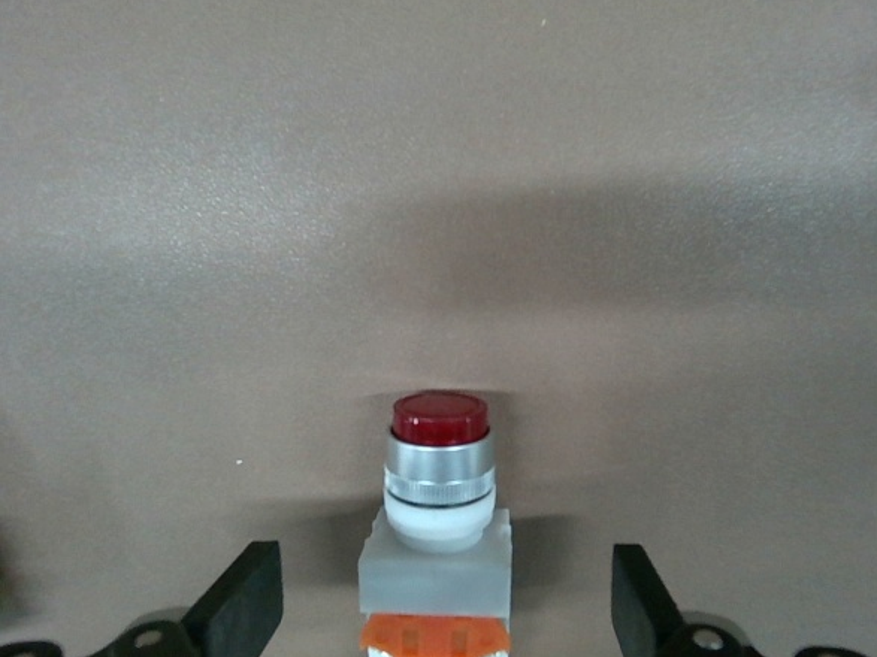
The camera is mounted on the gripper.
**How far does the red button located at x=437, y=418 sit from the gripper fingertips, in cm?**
5.6 centimetres

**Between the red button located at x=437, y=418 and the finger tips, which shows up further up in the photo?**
the red button located at x=437, y=418

